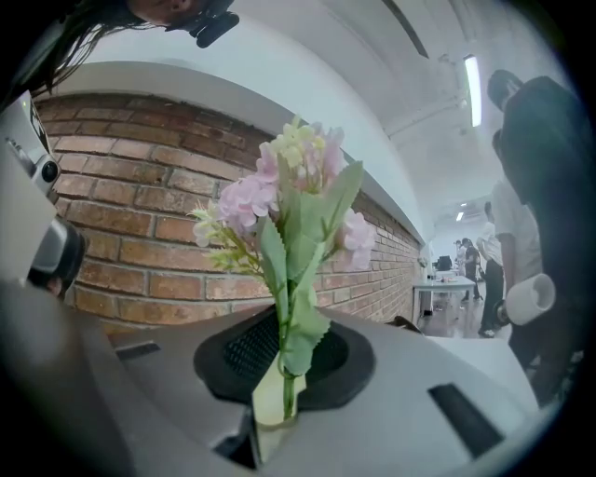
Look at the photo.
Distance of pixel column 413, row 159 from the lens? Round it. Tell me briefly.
Estimated at 1.93 m.
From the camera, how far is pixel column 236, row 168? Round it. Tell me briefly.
Depth: 0.34 m.
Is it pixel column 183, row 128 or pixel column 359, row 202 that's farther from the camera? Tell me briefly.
Pixel column 359, row 202, I'd say.
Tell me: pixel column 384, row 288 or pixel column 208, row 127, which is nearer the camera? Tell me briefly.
Pixel column 208, row 127 is closest.
